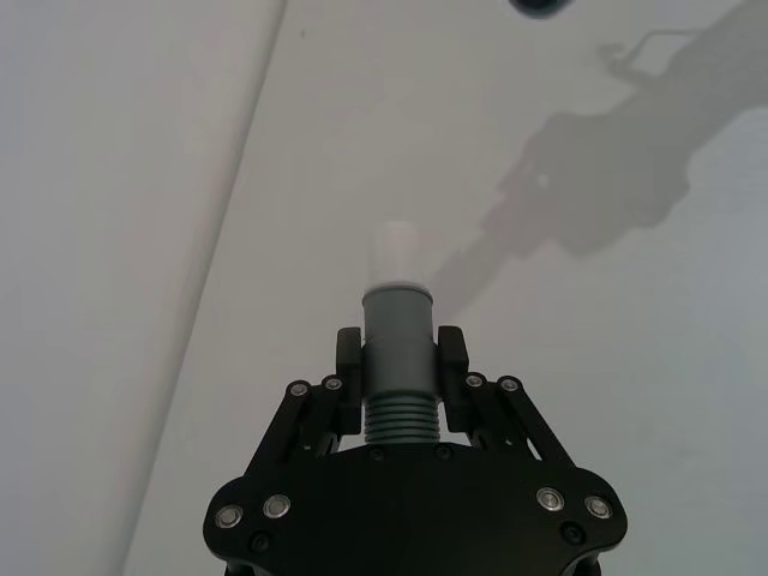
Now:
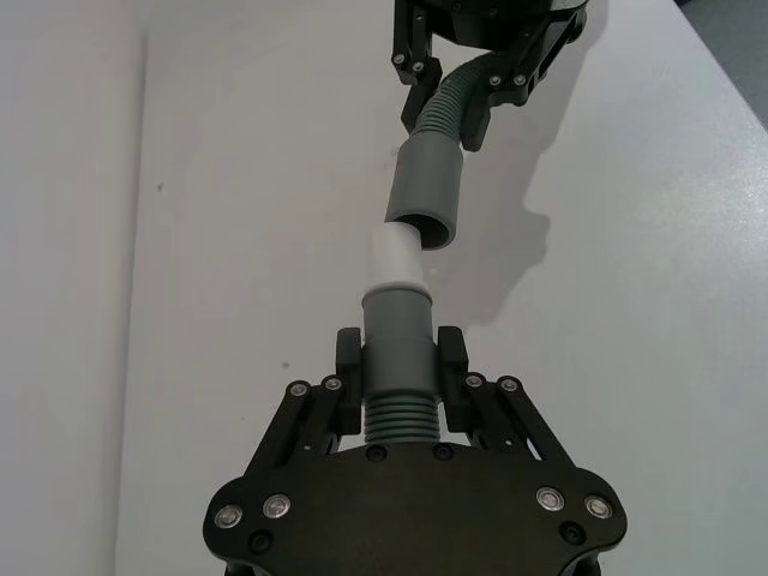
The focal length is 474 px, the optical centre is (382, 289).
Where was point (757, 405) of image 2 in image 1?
out of view
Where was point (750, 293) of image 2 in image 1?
out of view
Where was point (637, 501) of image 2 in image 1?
out of view
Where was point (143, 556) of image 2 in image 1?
[244, 377]
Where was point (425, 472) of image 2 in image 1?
on the gripper
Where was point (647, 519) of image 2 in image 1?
out of view
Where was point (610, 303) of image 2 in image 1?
out of view
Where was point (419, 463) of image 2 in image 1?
on the gripper
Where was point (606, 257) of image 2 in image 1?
out of view
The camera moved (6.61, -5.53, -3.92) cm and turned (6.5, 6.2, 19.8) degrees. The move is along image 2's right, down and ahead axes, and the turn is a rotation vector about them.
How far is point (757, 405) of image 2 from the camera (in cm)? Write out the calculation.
Same point in image 1: out of view, so can't triangulate
Depth by eye ≈ 21.8 cm
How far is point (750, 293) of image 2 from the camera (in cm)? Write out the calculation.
Same point in image 1: out of view, so can't triangulate
Depth by eye ≈ 23.8 cm
